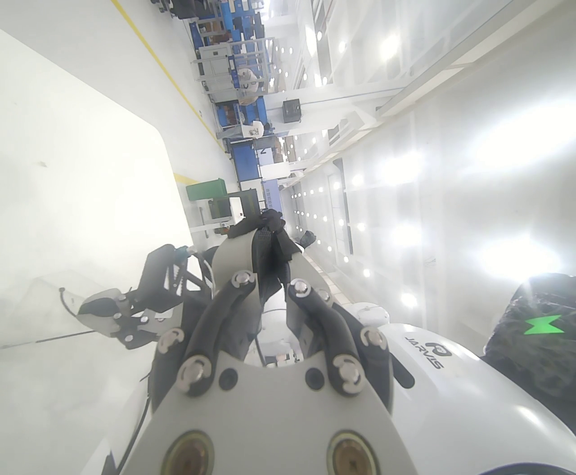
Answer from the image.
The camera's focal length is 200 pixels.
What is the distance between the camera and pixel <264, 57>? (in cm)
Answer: 441 cm
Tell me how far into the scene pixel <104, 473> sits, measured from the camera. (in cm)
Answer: 29 cm
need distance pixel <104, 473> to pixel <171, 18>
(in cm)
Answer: 498 cm
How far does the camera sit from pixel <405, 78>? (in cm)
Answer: 357 cm
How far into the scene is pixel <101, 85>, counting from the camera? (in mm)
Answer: 1443 mm
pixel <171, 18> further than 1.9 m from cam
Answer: yes
